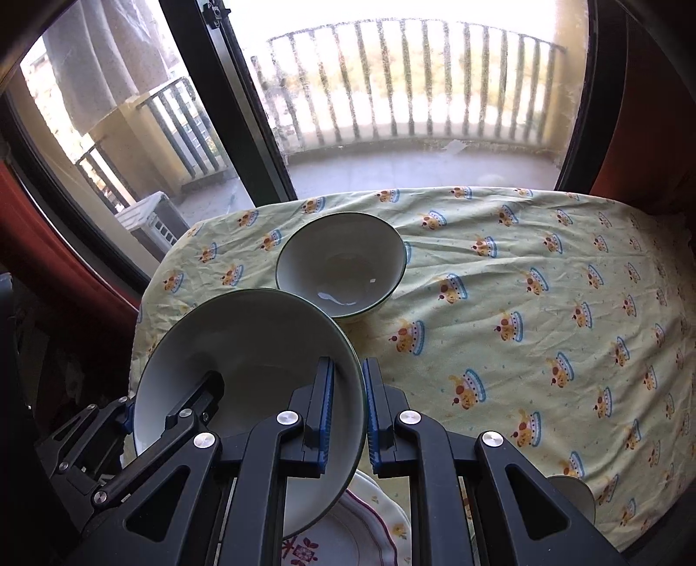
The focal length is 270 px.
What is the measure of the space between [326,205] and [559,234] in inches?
14.09

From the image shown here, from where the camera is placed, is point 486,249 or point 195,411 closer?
point 195,411

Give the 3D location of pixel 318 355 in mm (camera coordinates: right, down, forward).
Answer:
(-12, 25, 117)

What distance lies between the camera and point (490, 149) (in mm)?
468

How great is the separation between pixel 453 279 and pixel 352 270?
116mm

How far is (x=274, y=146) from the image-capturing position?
0.50 m

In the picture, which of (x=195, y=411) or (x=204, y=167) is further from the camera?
(x=204, y=167)

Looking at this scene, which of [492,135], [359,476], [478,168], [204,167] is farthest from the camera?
[204,167]

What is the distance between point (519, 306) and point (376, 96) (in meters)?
0.45

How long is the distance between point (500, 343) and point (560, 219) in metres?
0.25

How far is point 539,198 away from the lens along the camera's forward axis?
1.074ft

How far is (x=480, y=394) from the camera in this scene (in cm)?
22.4

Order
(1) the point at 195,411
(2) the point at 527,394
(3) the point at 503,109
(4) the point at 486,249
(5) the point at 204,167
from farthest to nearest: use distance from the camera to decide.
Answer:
(5) the point at 204,167 > (3) the point at 503,109 > (4) the point at 486,249 > (2) the point at 527,394 > (1) the point at 195,411

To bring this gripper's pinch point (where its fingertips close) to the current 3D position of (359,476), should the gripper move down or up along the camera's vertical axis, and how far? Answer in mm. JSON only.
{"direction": "down", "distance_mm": 102}

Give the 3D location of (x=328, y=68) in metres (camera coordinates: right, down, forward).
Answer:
(-0.033, -0.428, 0.360)

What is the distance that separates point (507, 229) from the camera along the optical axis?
31.5 centimetres

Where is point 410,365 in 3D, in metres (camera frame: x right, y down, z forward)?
(0.064, 0.066, 0.252)

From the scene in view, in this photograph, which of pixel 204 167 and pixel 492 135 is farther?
pixel 204 167

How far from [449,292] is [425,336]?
60 mm

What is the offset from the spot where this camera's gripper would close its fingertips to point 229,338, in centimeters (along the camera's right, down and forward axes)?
(-6.2, -1.5, 0.1)

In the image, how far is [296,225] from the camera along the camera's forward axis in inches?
14.83

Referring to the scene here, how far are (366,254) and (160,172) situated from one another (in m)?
2.40

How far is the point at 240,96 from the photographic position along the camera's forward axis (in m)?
0.36

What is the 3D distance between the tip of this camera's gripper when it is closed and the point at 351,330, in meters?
0.15

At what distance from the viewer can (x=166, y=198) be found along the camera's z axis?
118.2 cm

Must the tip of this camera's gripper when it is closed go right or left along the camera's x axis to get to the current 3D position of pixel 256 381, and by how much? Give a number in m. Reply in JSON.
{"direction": "left", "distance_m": 0.049}

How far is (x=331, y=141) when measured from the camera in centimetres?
50.4
